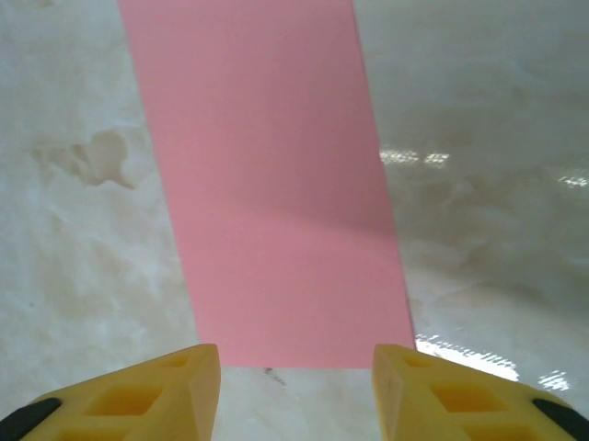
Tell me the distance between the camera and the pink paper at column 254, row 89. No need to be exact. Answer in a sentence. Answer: I'd say 131 millimetres.
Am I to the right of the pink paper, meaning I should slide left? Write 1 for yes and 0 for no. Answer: 1
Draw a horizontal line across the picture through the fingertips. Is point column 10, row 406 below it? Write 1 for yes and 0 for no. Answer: 1.
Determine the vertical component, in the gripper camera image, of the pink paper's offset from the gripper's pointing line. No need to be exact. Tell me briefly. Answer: Around 60 millimetres up, I think.
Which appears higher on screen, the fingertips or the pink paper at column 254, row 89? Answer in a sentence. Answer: The pink paper at column 254, row 89 is higher in the camera image.
